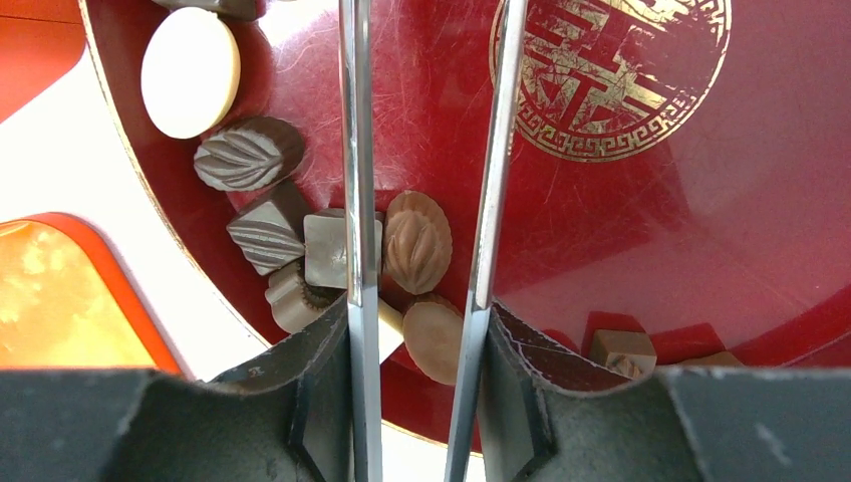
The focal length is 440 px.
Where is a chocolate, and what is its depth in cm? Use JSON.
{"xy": [249, 155], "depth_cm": 14.2}
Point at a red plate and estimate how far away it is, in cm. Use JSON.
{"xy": [677, 221], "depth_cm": 15.0}
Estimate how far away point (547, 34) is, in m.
0.131
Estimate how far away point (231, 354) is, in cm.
19.8
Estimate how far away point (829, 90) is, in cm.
12.9
